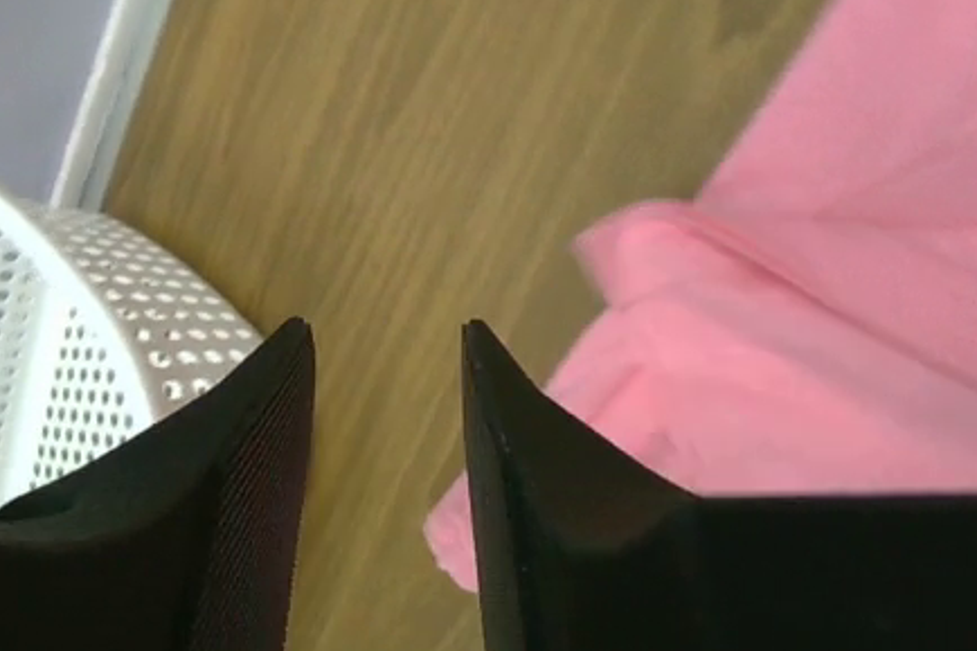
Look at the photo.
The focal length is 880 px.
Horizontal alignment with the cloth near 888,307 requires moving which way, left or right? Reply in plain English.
Right, no doubt.
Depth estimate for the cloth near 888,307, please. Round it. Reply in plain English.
Close to 8 inches.
